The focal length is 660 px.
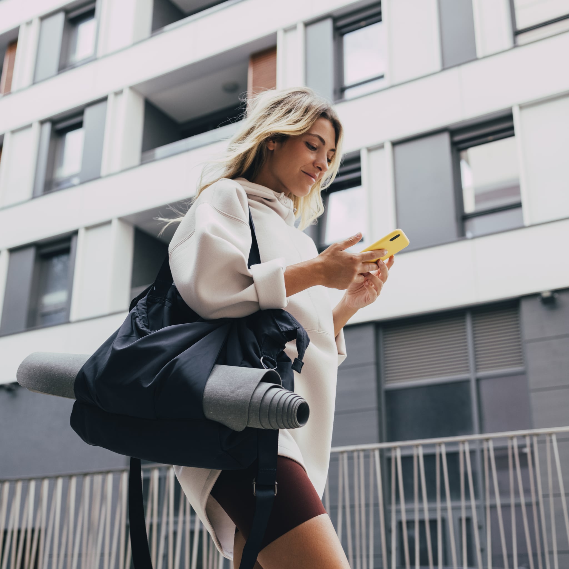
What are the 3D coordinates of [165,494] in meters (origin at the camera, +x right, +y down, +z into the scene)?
(-1.18, 2.09, 6.54)

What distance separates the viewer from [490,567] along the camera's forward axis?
5.23 m

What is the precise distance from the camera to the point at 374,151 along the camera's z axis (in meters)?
10.0

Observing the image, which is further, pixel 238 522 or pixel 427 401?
pixel 427 401

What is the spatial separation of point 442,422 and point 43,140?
10212 mm

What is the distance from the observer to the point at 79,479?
10594mm

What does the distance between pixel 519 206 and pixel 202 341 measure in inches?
333

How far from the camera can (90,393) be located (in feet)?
3.94

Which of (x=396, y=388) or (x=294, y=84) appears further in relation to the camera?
(x=294, y=84)

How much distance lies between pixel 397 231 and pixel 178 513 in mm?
9127

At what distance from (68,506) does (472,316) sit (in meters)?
5.34

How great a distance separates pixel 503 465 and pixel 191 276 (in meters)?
7.26

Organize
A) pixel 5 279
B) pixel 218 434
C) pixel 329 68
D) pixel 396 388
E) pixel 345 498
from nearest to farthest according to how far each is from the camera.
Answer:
1. pixel 218 434
2. pixel 345 498
3. pixel 396 388
4. pixel 329 68
5. pixel 5 279

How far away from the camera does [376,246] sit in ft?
5.27

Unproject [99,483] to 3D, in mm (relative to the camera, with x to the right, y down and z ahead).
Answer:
(-2036, 2186, 7254)

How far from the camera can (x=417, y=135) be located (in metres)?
9.66

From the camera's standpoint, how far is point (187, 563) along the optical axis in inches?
247

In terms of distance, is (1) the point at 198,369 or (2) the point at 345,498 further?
(2) the point at 345,498

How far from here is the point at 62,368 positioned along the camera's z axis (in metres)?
1.29

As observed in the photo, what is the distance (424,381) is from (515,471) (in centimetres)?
157

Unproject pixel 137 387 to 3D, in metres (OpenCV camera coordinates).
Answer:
(-0.25, 0.18, 1.13)

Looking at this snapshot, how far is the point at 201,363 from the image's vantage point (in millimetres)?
1135

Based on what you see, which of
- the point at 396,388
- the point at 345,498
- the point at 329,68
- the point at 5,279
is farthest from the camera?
the point at 5,279
